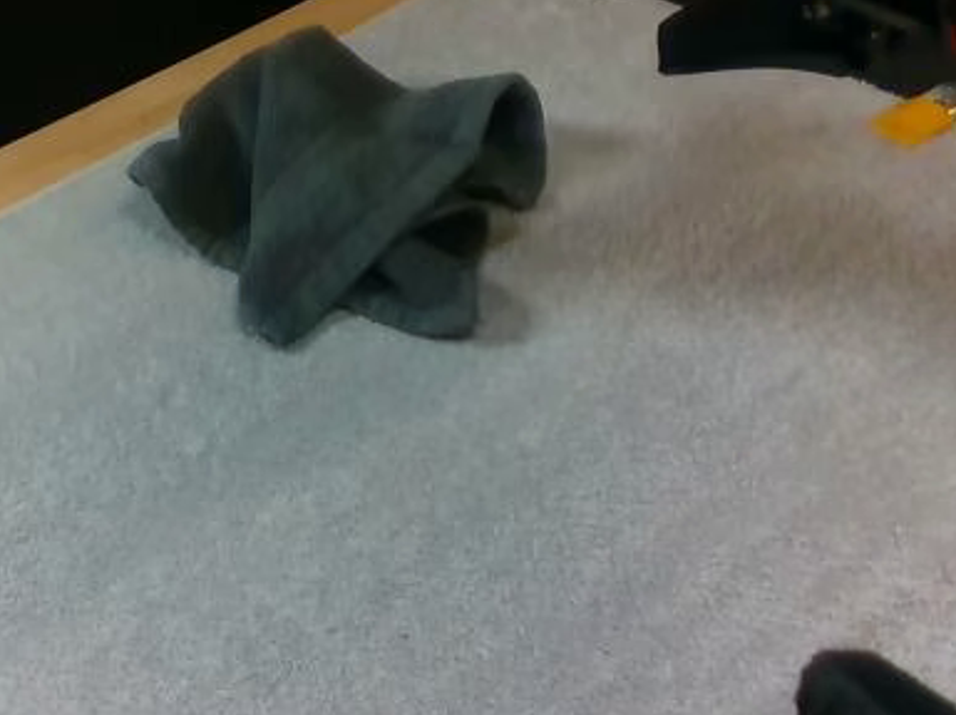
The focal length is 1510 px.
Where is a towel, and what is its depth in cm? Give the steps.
Position in the image: (338, 184)
Opposite edges: (148, 151), (487, 231)
Span in the image = sqrt((487 - 148)**2 + (231 - 151)**2) = 348 px
True span ~ 16.3 cm
Distance = focal length * true span / span in the image = 1510 * 16.3 / 348 = 70.7 cm
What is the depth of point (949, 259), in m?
0.631
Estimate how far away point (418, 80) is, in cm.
78.6
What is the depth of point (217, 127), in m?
0.716
